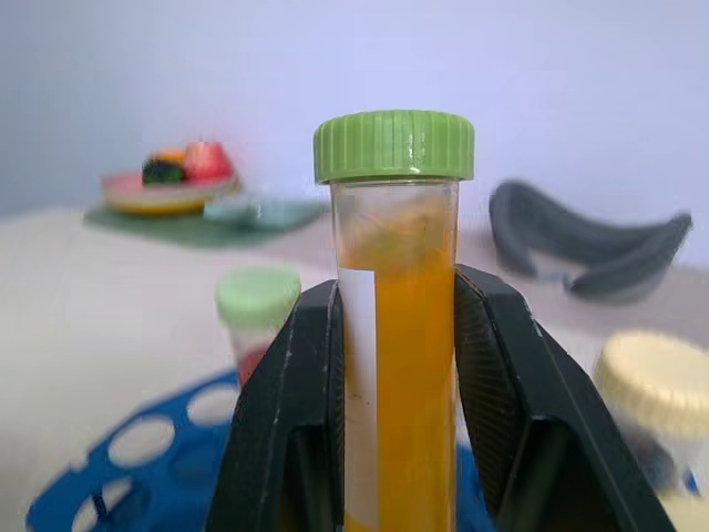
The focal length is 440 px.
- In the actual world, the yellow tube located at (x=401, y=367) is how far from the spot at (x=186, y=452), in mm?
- Just about 144 mm.
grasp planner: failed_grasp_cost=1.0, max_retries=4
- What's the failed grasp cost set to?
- The failed grasp cost is set to 1.0.
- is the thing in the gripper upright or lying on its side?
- upright
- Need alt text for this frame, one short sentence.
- A black gripper holds a green-capped clear tube of orange contents above a blue rack.
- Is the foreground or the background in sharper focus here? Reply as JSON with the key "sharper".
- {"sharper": "foreground"}
